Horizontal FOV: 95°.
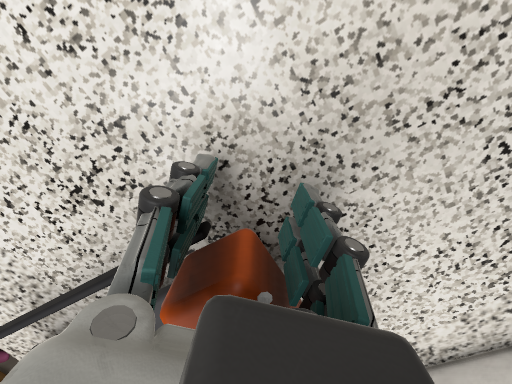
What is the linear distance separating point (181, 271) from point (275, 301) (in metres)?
0.056

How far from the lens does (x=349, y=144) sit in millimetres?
167

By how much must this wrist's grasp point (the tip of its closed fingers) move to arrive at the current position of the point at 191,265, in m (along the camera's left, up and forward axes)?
(0.033, -0.028, -0.014)

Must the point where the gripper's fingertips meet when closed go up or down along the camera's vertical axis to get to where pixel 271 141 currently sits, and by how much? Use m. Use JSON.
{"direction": "up", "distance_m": 0.050}

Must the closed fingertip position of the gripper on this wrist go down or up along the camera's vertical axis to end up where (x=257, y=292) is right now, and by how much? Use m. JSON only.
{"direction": "down", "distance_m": 0.032}

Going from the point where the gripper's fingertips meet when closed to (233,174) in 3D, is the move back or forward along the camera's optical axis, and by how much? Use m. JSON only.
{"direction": "forward", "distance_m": 0.032}

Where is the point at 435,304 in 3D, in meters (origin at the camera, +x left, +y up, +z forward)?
(-0.173, -0.108, 0.226)

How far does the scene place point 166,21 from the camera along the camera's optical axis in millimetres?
142

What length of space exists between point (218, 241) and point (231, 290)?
4.3 cm

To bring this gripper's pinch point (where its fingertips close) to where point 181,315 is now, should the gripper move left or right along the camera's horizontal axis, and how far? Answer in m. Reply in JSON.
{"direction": "left", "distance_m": 0.031}

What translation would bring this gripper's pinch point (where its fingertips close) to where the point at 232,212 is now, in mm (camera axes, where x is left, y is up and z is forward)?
(15, -3, 46)

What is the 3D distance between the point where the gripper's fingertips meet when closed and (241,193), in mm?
41

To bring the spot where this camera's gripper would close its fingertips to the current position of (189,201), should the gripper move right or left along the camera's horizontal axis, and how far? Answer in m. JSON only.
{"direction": "left", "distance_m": 0.023}

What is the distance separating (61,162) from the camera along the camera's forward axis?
18.3 centimetres

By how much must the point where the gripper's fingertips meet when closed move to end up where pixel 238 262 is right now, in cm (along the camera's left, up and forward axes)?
(0.4, -2.0, -3.6)

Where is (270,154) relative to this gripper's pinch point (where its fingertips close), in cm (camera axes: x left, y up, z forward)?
(-1.5, 4.1, 2.4)

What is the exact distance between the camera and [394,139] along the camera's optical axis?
0.164m

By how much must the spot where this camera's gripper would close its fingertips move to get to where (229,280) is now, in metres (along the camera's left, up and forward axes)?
(0.008, -0.026, -0.044)

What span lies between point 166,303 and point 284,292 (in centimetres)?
6.4

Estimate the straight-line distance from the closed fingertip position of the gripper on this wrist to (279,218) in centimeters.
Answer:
5.2
